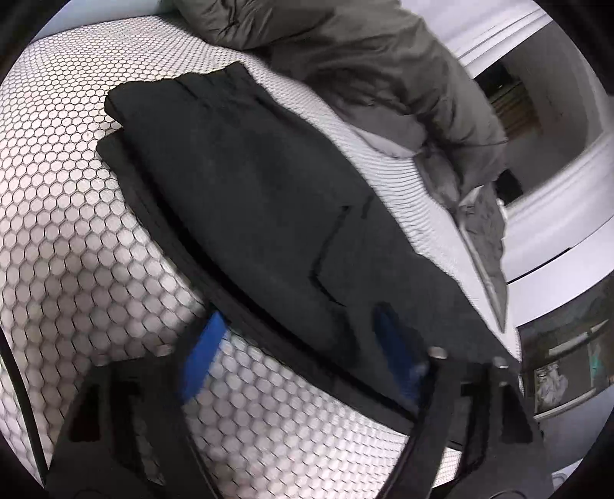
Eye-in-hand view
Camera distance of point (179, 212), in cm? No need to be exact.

around 12 cm

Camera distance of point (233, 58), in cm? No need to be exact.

around 28 cm

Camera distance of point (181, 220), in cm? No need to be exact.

around 12 cm

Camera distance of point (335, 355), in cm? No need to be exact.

around 14 cm

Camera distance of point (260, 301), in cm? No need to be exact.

around 13 cm

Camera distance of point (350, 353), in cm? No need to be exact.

around 14 cm

